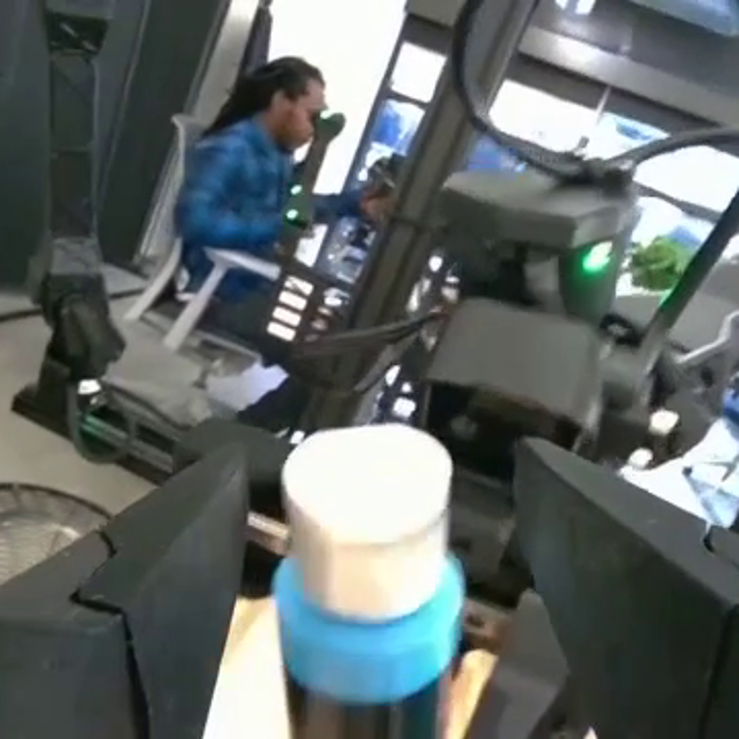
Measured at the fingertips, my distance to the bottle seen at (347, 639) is 1.1 inches.
